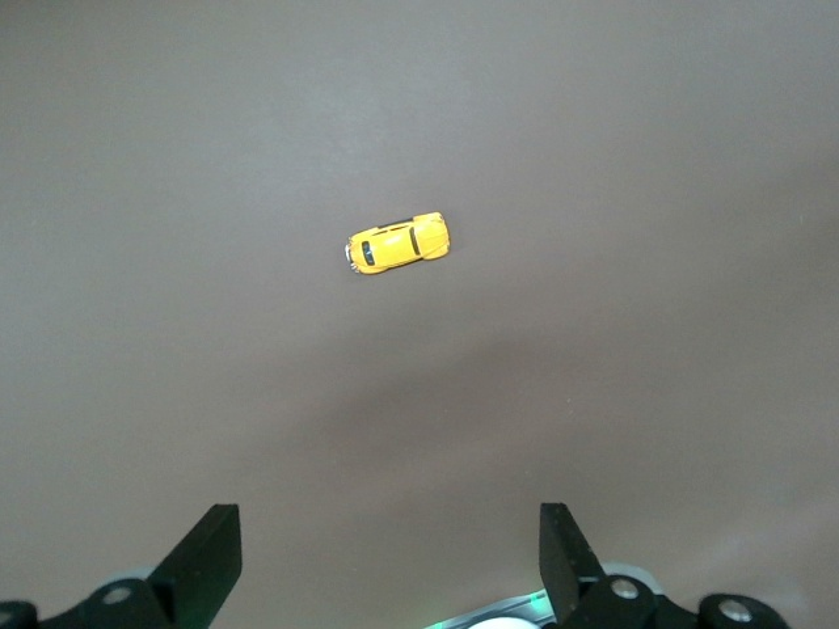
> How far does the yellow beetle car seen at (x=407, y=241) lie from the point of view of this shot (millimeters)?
523 millimeters
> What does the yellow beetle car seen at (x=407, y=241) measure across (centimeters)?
4.5 centimeters
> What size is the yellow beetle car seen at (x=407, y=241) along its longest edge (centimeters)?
11.2 centimeters
